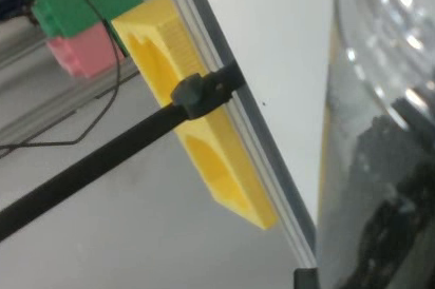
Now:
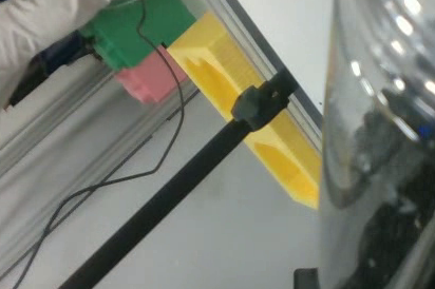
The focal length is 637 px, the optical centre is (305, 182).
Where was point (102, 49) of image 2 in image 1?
[40, 13]
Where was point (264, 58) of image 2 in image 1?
[212, 49]
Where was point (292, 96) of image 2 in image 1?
[235, 93]
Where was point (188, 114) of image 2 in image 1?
[120, 94]
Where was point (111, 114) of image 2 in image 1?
[35, 81]
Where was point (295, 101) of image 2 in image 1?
[236, 99]
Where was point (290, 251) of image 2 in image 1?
[201, 252]
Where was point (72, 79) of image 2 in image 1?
[0, 39]
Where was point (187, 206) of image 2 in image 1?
[100, 189]
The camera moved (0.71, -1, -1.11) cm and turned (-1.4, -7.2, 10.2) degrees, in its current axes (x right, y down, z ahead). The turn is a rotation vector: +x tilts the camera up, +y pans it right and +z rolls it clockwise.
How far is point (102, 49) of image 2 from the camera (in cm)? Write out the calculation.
Same point in image 1: (40, 13)
Lens distortion: small
With the camera's turn undone = (40, 13) rotated by (1.4, 7.2, -10.2) degrees = (103, 45)
Disparity in y = 45 − 49 = -4 px, too small to triangulate
Depth ≈ 193.9 cm
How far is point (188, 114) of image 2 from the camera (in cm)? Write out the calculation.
Same point in image 1: (120, 94)
Lens distortion: small
With the camera's turn undone = (120, 94) rotated by (1.4, 7.2, -10.2) degrees = (190, 107)
Disparity in y = 107 − 114 = -7 px, too small to triangulate
Depth ≈ 192.8 cm
